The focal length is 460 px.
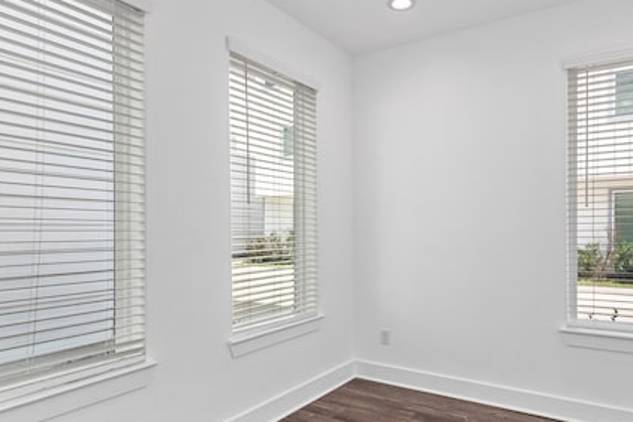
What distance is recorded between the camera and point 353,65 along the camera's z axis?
3878 millimetres

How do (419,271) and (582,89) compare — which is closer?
(582,89)

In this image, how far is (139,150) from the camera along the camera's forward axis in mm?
2279

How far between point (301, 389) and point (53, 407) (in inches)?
66.4

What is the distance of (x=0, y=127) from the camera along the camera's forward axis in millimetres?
1807

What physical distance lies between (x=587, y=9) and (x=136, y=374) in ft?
10.8

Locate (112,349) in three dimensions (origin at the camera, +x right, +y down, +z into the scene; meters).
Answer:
(-0.90, 0.62, 2.12)

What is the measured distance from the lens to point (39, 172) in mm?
1904

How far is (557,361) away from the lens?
9.44 feet

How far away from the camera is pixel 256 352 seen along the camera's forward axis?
288 centimetres

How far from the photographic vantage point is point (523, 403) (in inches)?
117

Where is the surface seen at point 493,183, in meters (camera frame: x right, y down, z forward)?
(1.24, -0.19, 3.15)

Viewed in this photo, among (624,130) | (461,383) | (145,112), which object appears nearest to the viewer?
(145,112)

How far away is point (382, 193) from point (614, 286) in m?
1.73

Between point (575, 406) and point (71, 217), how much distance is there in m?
3.02

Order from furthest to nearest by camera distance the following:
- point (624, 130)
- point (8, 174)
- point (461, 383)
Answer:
1. point (461, 383)
2. point (624, 130)
3. point (8, 174)

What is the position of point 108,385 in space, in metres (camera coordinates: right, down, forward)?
(-0.89, 0.76, 2.06)

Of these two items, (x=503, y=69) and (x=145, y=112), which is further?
(x=503, y=69)

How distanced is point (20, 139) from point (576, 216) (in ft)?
9.81

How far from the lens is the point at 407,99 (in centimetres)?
357

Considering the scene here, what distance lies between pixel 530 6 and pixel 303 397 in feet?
9.94

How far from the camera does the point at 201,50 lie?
258cm
